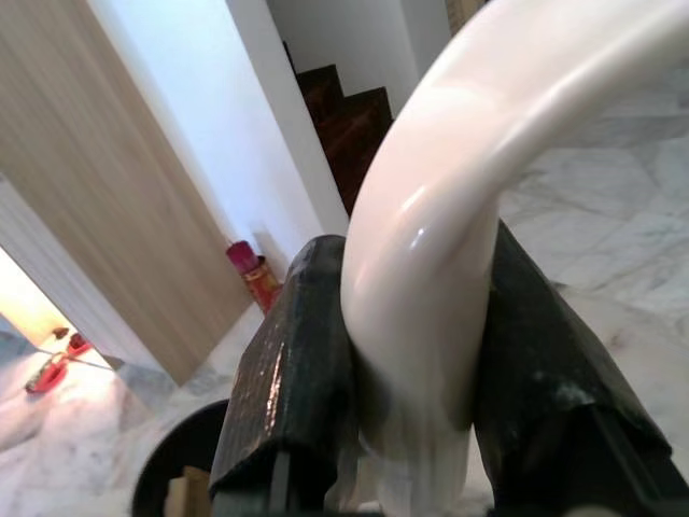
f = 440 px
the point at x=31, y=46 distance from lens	94.8 centimetres
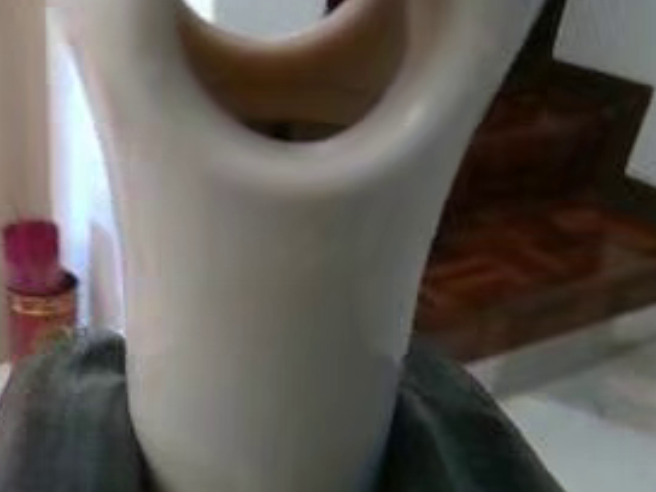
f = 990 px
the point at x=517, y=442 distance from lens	7.7 centimetres
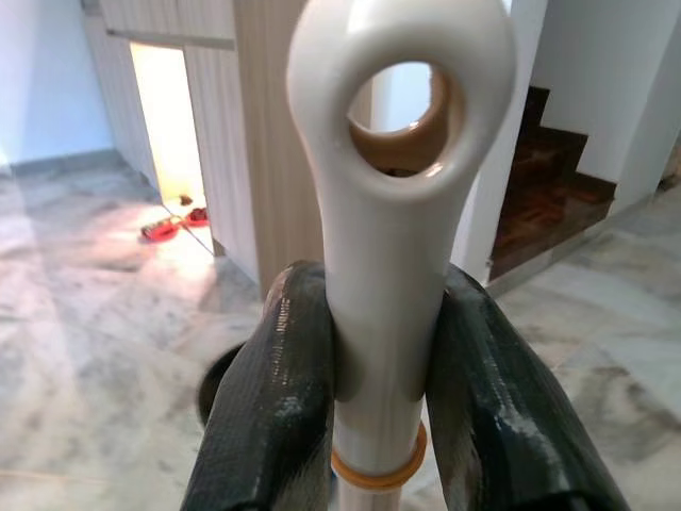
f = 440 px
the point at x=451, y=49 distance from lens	5.7 centimetres
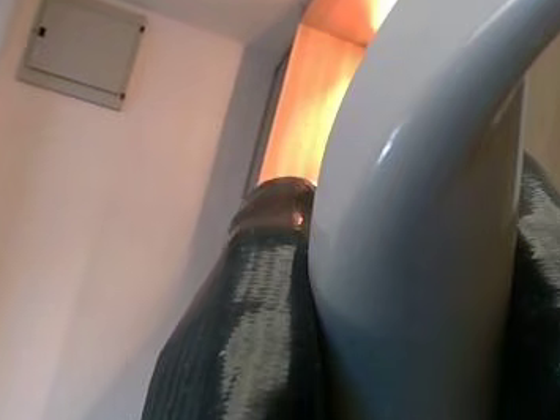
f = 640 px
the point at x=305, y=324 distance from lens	6.4 centimetres
